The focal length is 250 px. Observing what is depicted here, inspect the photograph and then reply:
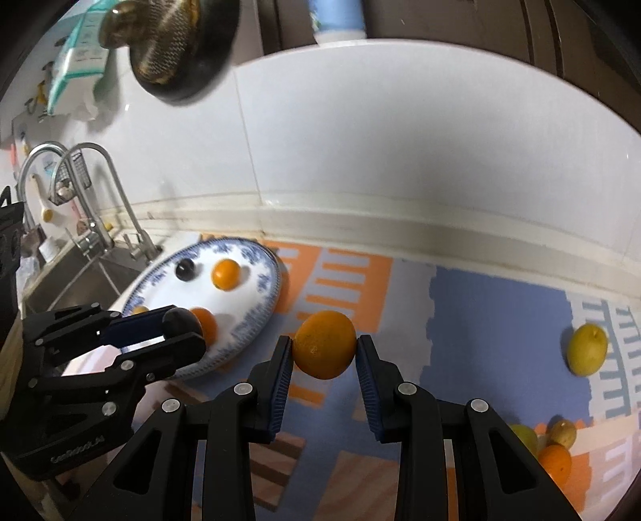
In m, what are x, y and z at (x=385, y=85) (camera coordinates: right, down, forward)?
(0.061, -0.189, 0.185)

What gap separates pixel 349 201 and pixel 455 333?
0.631ft

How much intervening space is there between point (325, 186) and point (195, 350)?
0.240 meters

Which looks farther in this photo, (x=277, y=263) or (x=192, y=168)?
(x=192, y=168)

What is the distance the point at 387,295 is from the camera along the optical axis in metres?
0.239

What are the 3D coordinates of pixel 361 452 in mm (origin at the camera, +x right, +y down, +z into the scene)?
(25, 119, 134)

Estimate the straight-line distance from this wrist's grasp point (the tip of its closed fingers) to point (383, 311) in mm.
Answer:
110

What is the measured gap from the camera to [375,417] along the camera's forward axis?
0.232 ft

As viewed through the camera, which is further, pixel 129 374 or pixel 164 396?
pixel 164 396

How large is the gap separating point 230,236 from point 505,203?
0.382 m

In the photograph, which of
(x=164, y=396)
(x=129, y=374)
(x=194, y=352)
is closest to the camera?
(x=129, y=374)

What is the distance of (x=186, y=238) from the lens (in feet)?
1.259

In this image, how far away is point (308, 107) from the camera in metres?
0.226

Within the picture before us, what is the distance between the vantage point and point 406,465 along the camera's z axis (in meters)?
0.047

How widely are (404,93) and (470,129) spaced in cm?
7.5

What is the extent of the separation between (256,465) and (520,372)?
22.4cm

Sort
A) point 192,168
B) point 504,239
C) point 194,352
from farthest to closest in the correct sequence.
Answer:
1. point 192,168
2. point 504,239
3. point 194,352

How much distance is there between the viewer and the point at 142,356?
92 millimetres

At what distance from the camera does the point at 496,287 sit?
0.735ft

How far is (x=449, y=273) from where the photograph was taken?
24.9 cm

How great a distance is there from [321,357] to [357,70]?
25.6 centimetres

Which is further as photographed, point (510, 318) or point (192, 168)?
point (192, 168)

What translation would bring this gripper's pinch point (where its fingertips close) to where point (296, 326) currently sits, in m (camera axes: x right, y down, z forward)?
(-0.027, 0.010, 0.094)

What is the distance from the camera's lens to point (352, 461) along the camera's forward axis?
13.0 cm

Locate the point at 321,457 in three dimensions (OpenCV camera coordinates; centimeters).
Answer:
(-0.2, 12.2, 13.4)

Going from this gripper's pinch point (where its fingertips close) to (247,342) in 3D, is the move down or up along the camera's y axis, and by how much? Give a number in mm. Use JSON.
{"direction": "down", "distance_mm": 21}

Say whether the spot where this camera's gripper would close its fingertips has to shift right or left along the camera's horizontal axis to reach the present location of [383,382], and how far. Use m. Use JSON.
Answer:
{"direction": "right", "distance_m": 0.020}
